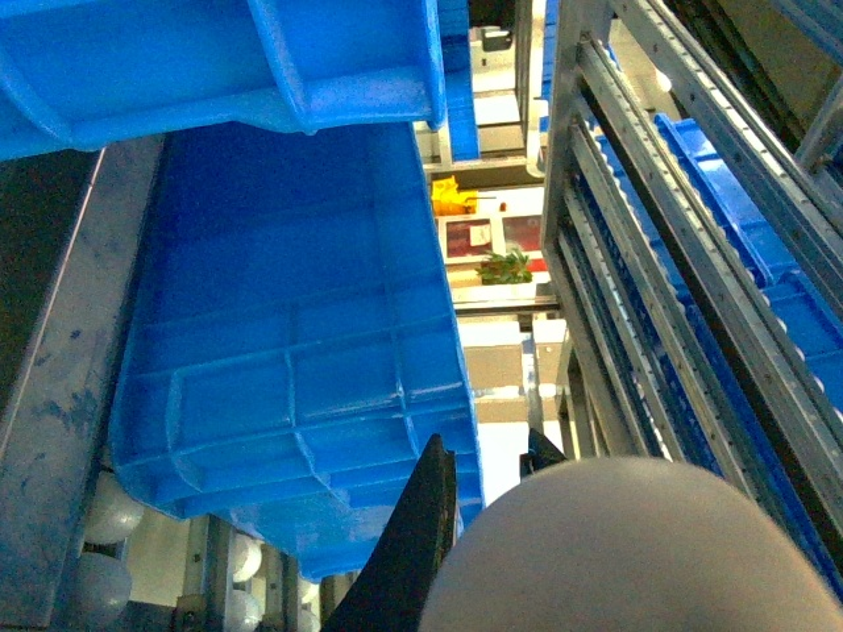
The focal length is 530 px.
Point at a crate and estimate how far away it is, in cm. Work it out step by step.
Location: (294, 369)
Edge pixels: (124, 362), (456, 336)
Span in pixels = sqrt((456 - 124)**2 + (362 - 336)**2) = 333 px
Actual span ~ 16.0 cm
Distance = focal length * actual span / span in pixels = 530 * 16.0 / 333 = 25.5 cm
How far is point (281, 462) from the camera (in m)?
0.25
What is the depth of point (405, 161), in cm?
31.2
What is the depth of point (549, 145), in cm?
113.4
